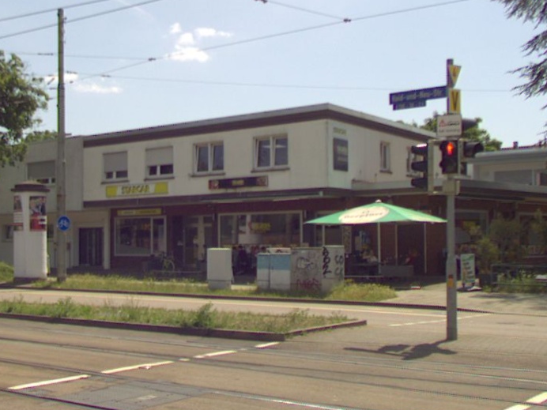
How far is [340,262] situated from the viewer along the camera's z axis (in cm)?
2529

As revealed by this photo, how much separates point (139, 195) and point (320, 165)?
9.71m

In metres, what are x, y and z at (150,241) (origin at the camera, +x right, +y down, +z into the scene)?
(-6.25, 1.79, 39.43)

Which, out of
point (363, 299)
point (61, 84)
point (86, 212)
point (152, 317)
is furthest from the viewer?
point (86, 212)

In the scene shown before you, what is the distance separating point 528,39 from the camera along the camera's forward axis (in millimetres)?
32236

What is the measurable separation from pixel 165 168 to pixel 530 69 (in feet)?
51.6

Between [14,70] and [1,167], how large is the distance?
8.91m

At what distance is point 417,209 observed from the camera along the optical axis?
109ft

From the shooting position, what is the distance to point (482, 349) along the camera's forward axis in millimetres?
11957

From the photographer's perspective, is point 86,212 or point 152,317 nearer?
point 152,317

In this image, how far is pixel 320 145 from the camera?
32189mm

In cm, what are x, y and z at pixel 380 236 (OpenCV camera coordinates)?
(381, 116, 3013)

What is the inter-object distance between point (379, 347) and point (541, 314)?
396 inches

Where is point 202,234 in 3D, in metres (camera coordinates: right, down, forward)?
(-3.56, 1.39, 38.81)

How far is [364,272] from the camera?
2958 centimetres

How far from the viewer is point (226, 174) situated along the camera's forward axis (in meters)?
34.6

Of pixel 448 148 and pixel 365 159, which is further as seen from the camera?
pixel 448 148

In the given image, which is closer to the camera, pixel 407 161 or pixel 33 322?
pixel 33 322

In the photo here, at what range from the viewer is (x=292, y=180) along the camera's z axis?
32.8 meters

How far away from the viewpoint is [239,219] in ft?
127

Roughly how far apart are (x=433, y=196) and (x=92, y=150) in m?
16.6

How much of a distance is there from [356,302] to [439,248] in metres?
11.1

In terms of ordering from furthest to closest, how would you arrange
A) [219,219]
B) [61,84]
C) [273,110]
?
[219,219] → [273,110] → [61,84]
